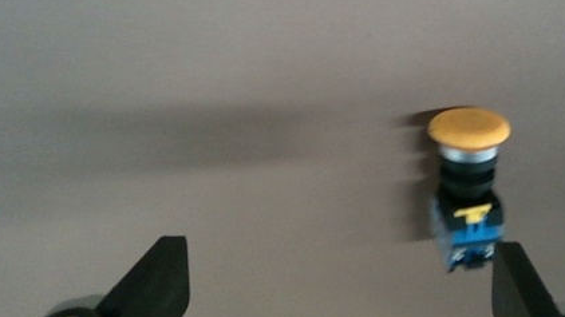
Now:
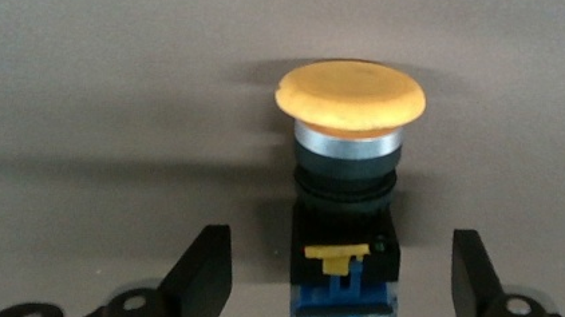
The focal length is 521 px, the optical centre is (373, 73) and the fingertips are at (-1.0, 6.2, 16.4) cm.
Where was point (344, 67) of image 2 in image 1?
[463, 113]
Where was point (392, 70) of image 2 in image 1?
[490, 113]
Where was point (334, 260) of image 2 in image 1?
[472, 215]
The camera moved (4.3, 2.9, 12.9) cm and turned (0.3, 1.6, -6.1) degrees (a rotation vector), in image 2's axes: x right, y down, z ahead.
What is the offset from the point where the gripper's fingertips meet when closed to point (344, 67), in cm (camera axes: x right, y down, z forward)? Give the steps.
In image 1: (463, 113)
Lens distortion: small
Without the rotation = (463, 113) rotated by (-0.3, -1.6, 6.1) degrees = (443, 124)
Disparity in x = 443 - 344 = 99 px
Pixels from centre = 443 - 373 = 70 px
Depth = (focal length * move right - pixels from centre * move ahead) / disparity = (521 * 4.3 - 70 * 12.9) / 99 = (2240.3 - 903) / 99 = 1337.3 / 99 = 13.5 cm
Right of the camera = (x - centre x) * depth / focal length = (344 - 373) * 13.5 / 521 = -0.8 cm
Down from the camera = (y - centre y) * depth / focal length = (67 - 73) * 13.5 / 521 = -0.2 cm
Offset = (right, down, depth) - fingertips = (-0.8, -0.2, 13.5) - (-1.0, 6.2, 16.4) = (0.2, -6.4, -2.9) cm
Between the fingers? no
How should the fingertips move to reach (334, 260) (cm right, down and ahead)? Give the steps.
In image 1: (472, 215)
Lens distortion: small
Without the rotation = (472, 215) rotated by (-0.3, -1.6, 6.1) degrees = (441, 226)
Disparity in x = 441 - 334 = 107 px
Pixels from centre = 441 - 373 = 68 px
Depth = (focal length * move right - pixels from centre * move ahead) / disparity = (521 * 4.3 - 68 * 12.9) / 107 = (2240.3 - 877.2) / 107 = 1363.1 / 107 = 12.7 cm
Right of the camera = (x - centre x) * depth / focal length = (334 - 373) * 12.7 / 521 = -1.0 cm
Down from the camera = (y - centre y) * depth / focal length = (260 - 73) * 12.7 / 521 = 4.6 cm
Offset = (right, down, depth) - fingertips = (-1.0, 4.6, 12.7) - (-1.0, 6.2, 16.4) = (0.0, -1.6, -3.7) cm
Between the fingers? no
